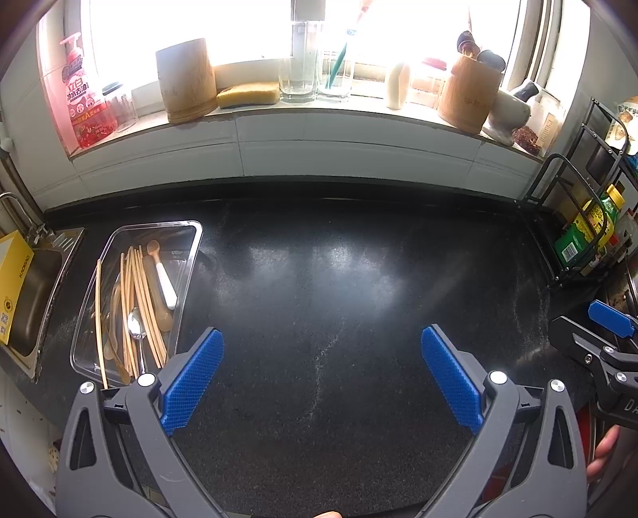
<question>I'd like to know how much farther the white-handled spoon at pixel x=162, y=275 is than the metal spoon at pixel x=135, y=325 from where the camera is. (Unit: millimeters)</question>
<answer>57 millimetres</answer>
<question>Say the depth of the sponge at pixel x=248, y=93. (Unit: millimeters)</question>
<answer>315 millimetres</answer>
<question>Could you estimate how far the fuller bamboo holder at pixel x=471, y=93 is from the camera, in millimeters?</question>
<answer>285 millimetres</answer>
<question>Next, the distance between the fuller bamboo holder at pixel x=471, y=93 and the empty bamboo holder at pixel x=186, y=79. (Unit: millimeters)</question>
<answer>462 millimetres</answer>
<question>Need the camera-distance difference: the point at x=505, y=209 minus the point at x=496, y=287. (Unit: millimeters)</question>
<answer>114 millimetres</answer>
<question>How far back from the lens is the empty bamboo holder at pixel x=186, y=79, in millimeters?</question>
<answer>259 millimetres</answer>
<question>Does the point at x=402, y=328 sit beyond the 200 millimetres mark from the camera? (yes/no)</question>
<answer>Yes</answer>
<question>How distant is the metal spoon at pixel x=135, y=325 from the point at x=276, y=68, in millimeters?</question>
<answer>472 millimetres</answer>
